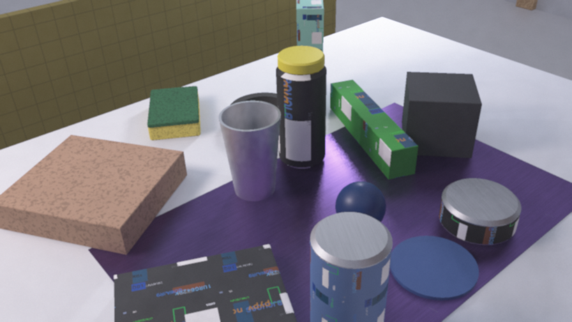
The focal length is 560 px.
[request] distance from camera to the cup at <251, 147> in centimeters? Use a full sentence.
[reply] The cup at <251, 147> sits 63.1 centimetres from the camera.
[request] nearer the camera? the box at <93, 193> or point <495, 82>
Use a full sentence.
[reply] Out of the box at <93, 193> and point <495, 82>, closest to the camera is the box at <93, 193>.
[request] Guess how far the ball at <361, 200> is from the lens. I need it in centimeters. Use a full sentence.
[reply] Measured from the camera, the ball at <361, 200> is 59.9 centimetres away.
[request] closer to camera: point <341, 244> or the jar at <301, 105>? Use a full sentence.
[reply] From the camera's viewpoint, the closer of point <341, 244> and the jar at <301, 105> is point <341, 244>.
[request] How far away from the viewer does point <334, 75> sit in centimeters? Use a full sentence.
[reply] From the viewpoint of this photo, point <334, 75> is 97.7 centimetres away.
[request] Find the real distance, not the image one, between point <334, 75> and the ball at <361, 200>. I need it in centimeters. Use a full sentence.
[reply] In the real scene, point <334, 75> and the ball at <361, 200> are separated by 42.4 centimetres, point to point.
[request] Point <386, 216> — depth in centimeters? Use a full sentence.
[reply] Point <386, 216> lies at roughly 65.4 centimetres from the camera.
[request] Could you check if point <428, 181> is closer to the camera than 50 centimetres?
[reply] no
